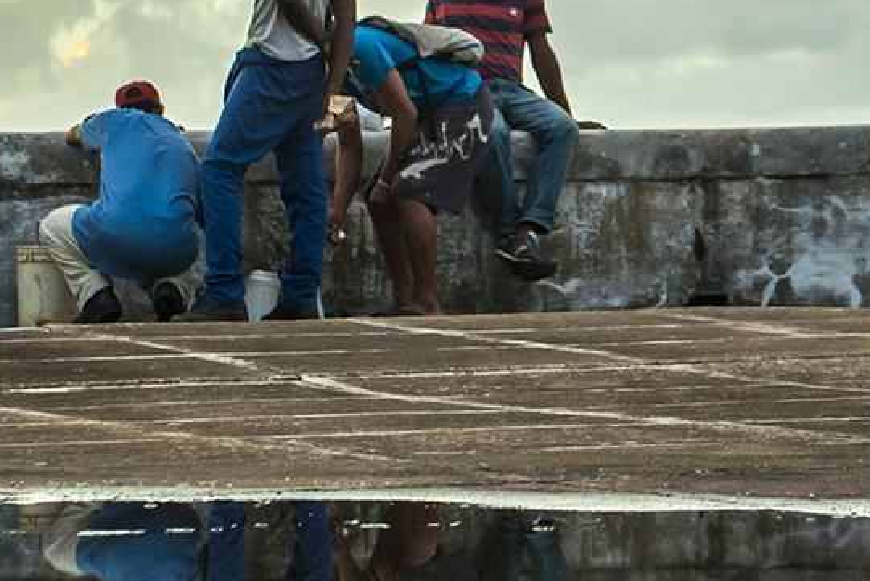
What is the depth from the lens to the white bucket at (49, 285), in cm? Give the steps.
Edges: (36, 244), (36, 326)
Physical span parallel to the image plane ≈ 27.5 cm
Span in the image = 326 - 244 = 82 px
Focal length ≈ 2960 px
Distance = focal length × physical span / span in the image = 2960 × 27.5 / 82 = 992.7 cm
